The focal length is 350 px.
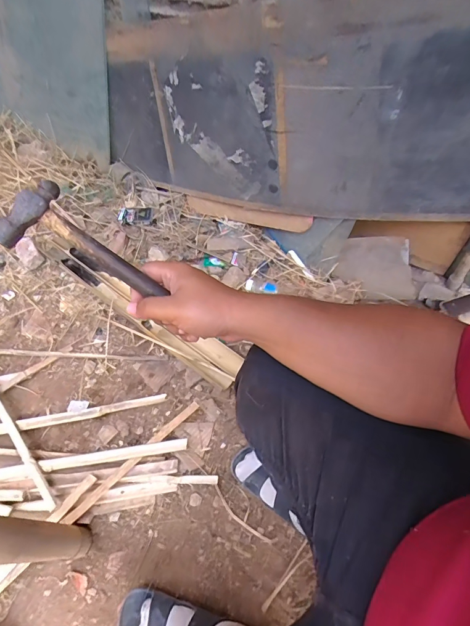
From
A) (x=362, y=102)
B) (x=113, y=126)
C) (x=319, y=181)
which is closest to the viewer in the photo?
(x=362, y=102)

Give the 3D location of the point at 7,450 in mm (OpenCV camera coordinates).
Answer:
(-501, 304, 772)

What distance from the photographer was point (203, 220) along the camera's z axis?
43.68 inches

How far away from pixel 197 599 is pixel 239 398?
1.507 ft

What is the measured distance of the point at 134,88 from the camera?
3.494ft

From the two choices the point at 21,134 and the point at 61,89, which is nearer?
the point at 61,89

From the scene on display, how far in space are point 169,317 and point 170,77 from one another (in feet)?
2.880

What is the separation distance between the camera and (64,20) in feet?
3.610

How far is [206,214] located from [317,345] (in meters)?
0.907

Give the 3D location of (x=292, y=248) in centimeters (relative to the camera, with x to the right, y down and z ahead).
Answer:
(16.8, -19.0, 103.3)

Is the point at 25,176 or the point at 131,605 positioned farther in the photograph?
the point at 25,176

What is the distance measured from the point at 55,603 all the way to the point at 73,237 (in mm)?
685

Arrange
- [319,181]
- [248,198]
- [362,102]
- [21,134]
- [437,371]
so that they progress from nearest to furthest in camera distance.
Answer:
[437,371] < [362,102] < [319,181] < [248,198] < [21,134]

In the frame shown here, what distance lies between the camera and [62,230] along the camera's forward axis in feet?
1.140

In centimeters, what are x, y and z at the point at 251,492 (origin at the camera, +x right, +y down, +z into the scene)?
(3.2, 35.3, 68.7)

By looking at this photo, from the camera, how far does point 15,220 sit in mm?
336

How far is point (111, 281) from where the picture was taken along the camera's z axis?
1.025m

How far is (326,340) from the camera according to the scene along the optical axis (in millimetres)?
332

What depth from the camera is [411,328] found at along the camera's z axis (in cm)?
33.3

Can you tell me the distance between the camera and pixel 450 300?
3.000 feet

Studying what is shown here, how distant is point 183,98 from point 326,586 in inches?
41.89

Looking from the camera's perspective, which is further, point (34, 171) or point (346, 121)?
point (34, 171)

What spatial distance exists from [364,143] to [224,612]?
3.232ft
